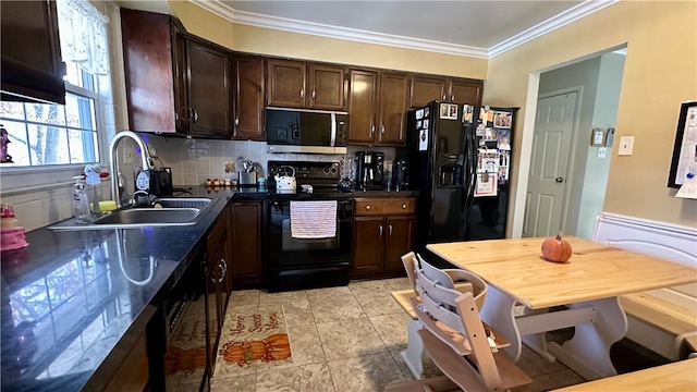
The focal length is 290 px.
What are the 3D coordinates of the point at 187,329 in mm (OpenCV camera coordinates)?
(-570, 473, 1040)

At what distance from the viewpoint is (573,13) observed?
94.4 inches

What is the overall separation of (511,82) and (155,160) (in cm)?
353

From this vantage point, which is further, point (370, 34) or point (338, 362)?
point (370, 34)

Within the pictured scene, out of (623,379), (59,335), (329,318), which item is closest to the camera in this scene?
(59,335)

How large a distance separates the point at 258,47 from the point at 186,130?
1052mm

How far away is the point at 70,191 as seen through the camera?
1456 mm

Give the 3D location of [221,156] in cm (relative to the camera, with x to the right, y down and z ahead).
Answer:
(-129, -40, 298)

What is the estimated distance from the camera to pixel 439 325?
4.11 feet

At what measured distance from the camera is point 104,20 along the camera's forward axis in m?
1.66

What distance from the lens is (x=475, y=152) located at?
280 centimetres

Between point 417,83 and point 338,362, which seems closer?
point 338,362

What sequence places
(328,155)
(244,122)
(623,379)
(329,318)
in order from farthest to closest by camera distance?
1. (328,155)
2. (244,122)
3. (329,318)
4. (623,379)

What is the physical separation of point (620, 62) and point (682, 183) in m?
2.28

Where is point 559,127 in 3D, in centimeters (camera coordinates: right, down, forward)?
(254, -82, 353)

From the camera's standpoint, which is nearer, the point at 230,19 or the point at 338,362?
the point at 338,362

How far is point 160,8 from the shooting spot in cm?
198

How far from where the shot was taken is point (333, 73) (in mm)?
2934

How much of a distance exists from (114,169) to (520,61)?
3526mm

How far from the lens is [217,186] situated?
2.87 meters

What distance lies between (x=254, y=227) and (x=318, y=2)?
1.96 m

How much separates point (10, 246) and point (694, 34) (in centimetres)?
344

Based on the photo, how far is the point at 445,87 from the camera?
3.26m
